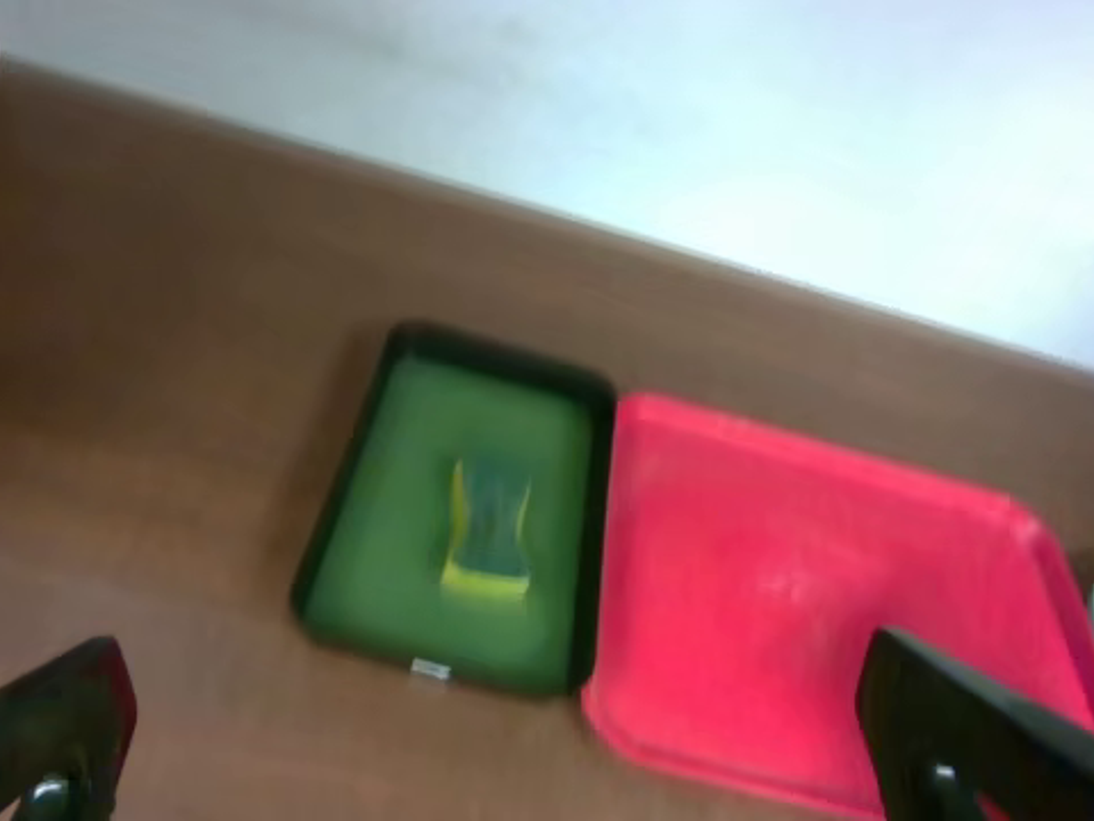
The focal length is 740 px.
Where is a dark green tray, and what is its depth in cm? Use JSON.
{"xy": [466, 395], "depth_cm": 60.0}
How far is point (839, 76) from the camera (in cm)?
66.0
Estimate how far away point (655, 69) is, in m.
0.678
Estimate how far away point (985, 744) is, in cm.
7.2
